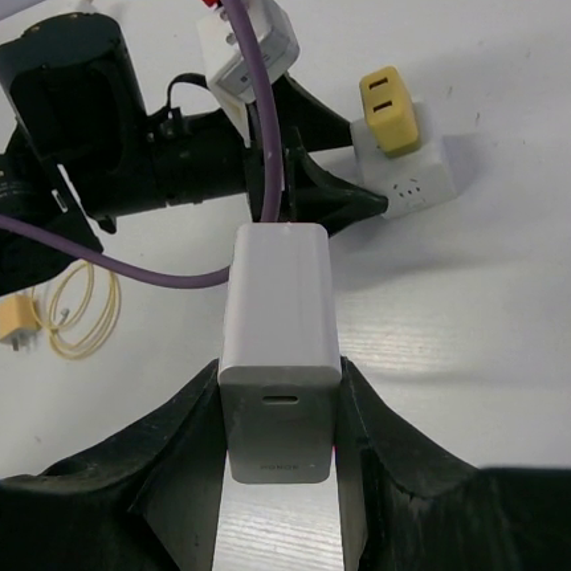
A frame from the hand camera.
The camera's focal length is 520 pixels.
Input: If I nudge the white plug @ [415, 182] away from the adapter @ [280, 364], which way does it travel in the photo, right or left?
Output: right
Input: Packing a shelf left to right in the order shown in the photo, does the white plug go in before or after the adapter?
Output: after
